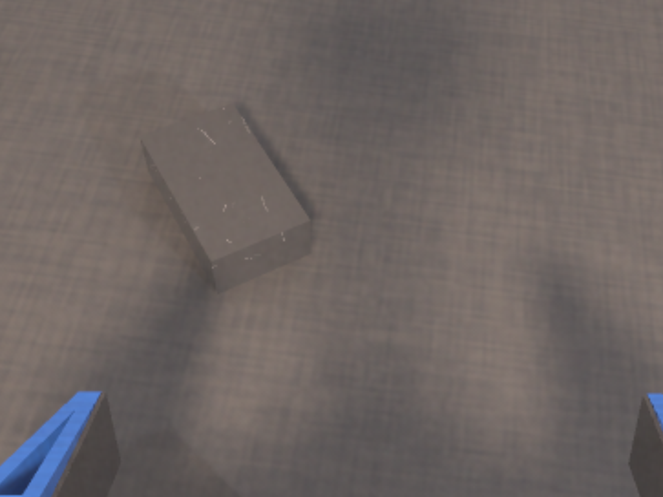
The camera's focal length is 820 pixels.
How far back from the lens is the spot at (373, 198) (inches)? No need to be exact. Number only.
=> 12
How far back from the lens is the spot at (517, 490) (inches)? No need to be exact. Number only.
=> 9
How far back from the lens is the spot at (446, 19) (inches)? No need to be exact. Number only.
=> 14
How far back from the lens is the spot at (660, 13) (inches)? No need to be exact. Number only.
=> 14
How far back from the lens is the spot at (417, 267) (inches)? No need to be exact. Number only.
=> 11
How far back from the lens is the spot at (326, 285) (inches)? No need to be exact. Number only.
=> 11
